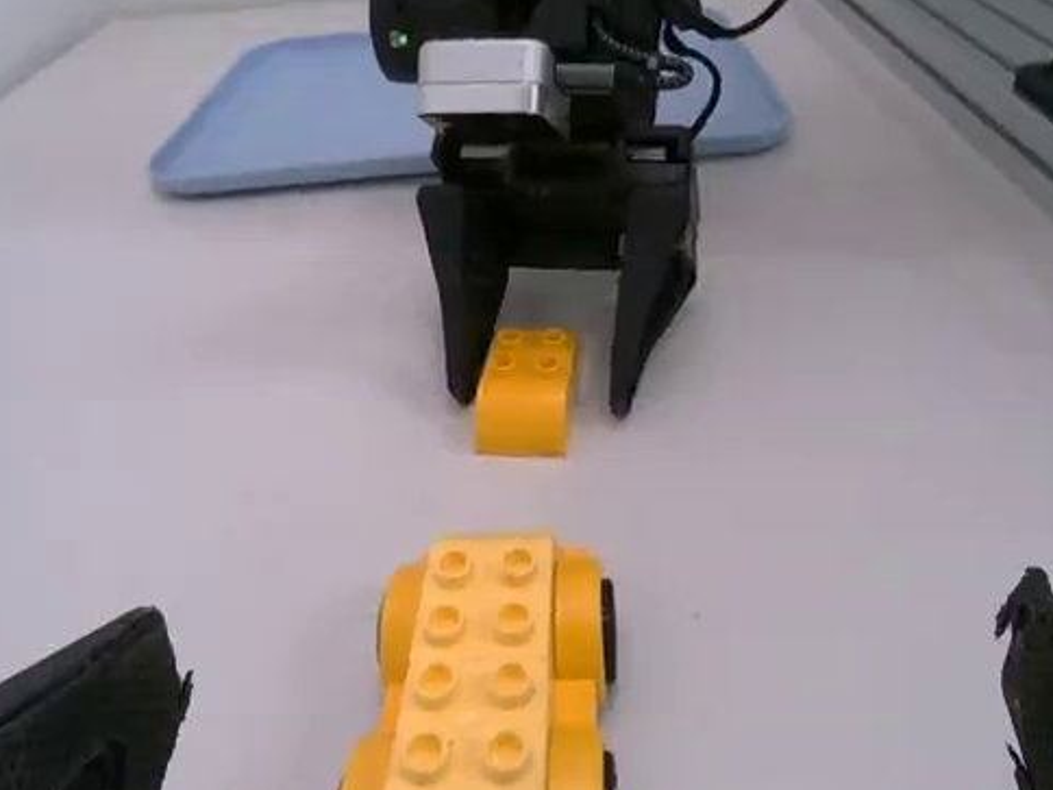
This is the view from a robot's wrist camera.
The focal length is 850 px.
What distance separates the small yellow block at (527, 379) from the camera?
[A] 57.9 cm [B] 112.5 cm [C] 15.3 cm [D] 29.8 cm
[D]
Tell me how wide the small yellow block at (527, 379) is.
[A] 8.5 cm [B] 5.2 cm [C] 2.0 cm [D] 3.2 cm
[D]
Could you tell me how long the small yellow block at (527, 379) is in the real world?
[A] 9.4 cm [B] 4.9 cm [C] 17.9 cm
[B]
